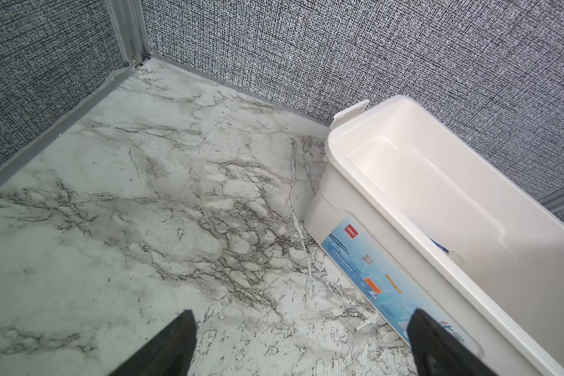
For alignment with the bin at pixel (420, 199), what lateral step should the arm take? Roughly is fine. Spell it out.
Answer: Right nine inches
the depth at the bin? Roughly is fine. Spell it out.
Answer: Fifteen inches
